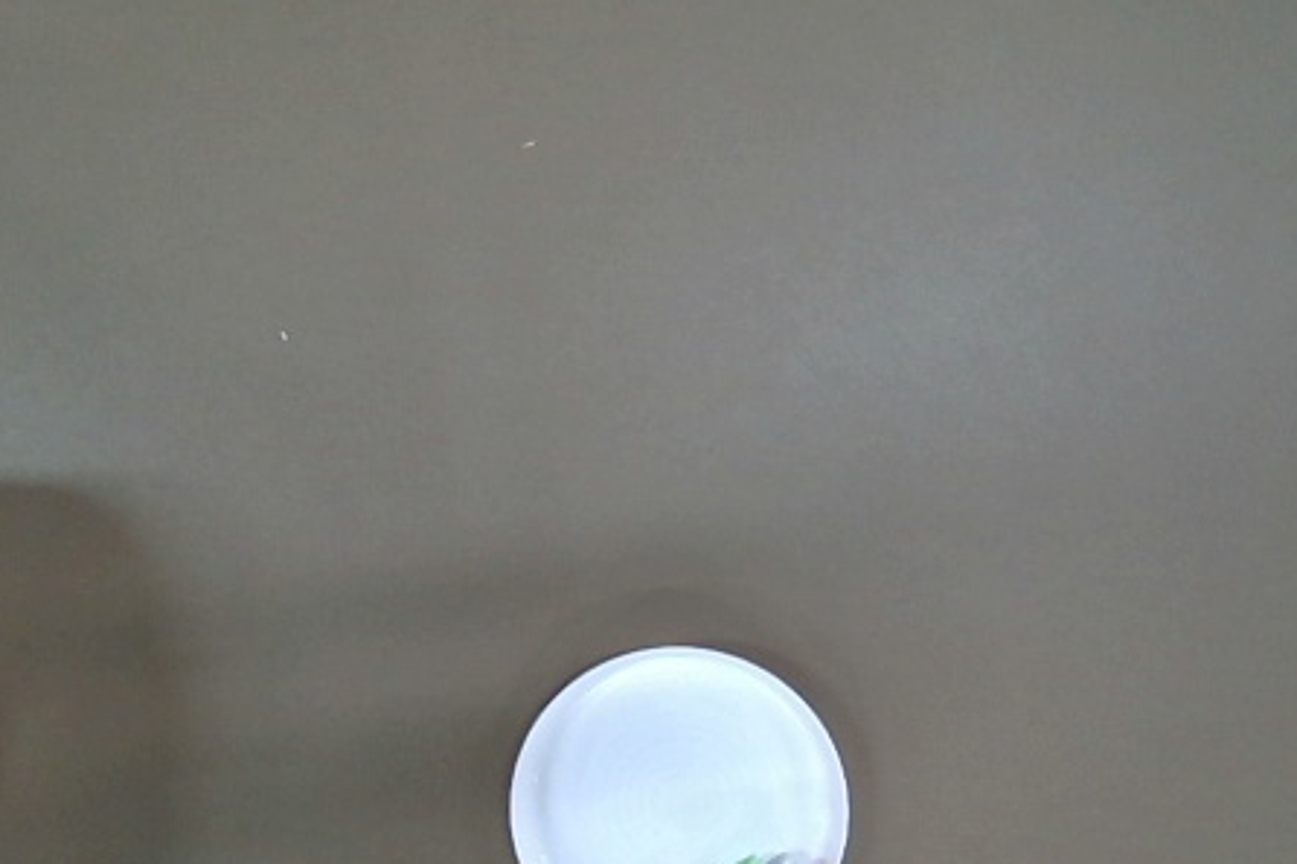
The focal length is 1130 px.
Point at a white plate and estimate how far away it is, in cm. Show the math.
Location: (676, 763)
Endpoints: (510, 810), (847, 810)
Apparent span = 847 - 510 = 337 px
True span ≈ 18.5 cm
Distance from the camera = focal length · true span / apparent span = 1130 · 18.5 / 337 = 62.0 cm
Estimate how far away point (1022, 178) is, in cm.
59.4
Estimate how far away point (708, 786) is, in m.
0.626
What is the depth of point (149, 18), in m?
0.593
